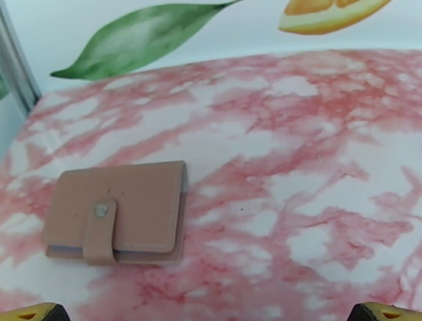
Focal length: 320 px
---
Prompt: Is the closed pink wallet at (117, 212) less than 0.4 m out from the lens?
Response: Yes

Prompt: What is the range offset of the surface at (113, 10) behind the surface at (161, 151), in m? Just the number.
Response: 0.094

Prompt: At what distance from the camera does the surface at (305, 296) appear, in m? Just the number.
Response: 0.165

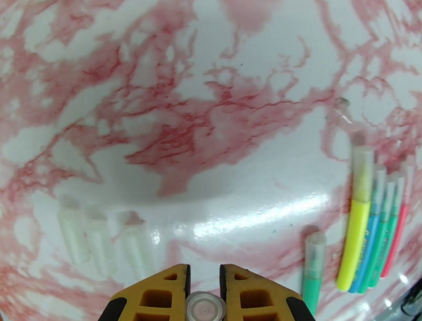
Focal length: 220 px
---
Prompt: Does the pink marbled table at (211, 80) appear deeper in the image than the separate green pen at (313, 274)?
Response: No

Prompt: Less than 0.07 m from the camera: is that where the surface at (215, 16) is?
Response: No

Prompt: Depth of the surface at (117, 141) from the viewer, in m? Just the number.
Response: 0.109

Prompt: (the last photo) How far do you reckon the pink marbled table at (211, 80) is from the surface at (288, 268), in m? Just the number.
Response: 0.136

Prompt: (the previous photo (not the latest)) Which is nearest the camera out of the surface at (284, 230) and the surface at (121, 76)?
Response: surface at (284, 230)

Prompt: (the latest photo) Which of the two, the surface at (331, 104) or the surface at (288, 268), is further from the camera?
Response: surface at (288, 268)

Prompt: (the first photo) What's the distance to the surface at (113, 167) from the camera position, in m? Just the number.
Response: 0.242

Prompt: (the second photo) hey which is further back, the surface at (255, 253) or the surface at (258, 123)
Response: surface at (255, 253)

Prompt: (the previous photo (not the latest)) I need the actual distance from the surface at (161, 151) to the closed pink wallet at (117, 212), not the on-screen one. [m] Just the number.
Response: 0.079

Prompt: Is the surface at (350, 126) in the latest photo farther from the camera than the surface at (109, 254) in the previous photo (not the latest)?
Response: No

